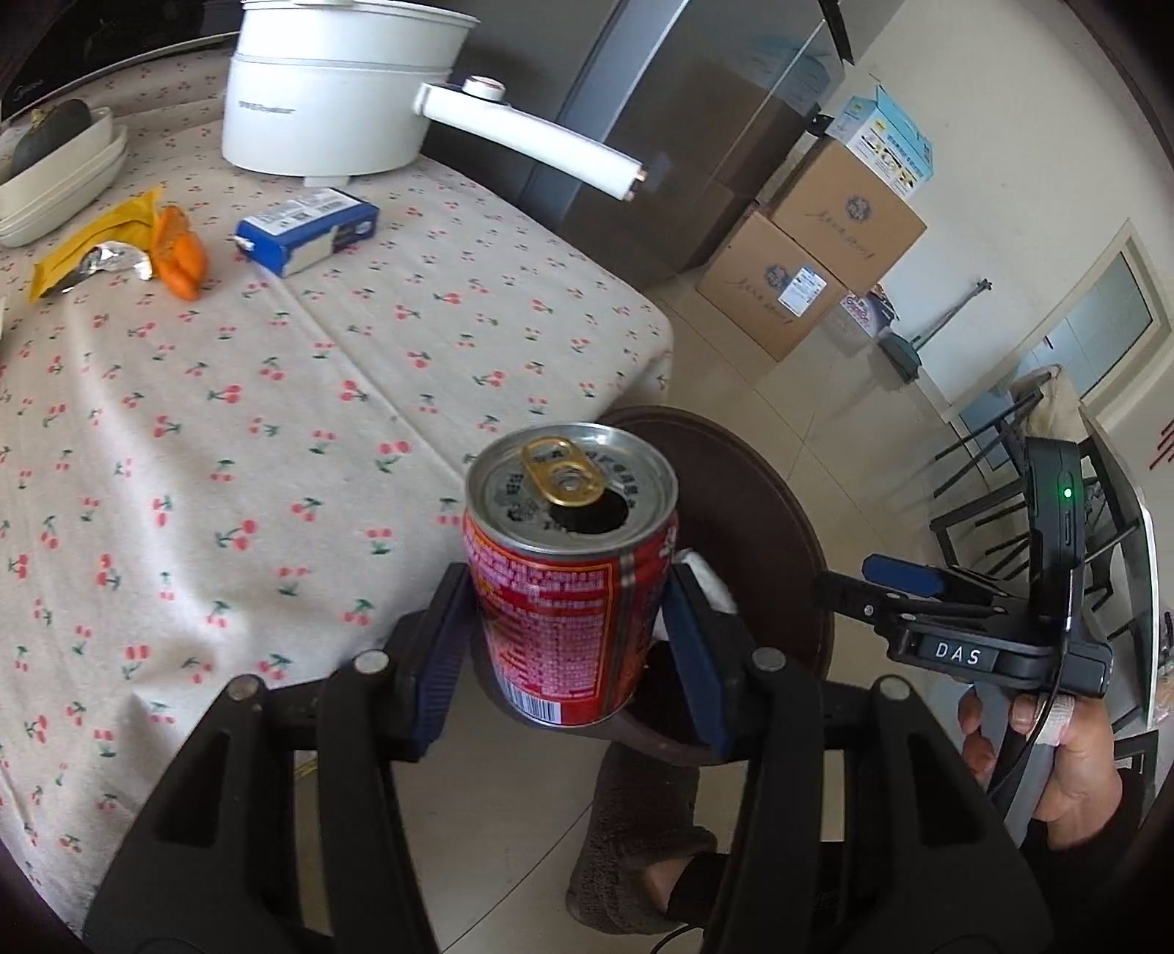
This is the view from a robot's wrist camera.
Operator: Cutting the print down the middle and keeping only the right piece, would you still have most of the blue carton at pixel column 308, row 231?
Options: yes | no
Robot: no
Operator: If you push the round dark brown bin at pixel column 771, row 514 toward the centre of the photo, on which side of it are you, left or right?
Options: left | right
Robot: right
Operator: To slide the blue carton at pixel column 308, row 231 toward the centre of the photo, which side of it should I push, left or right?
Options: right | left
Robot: left
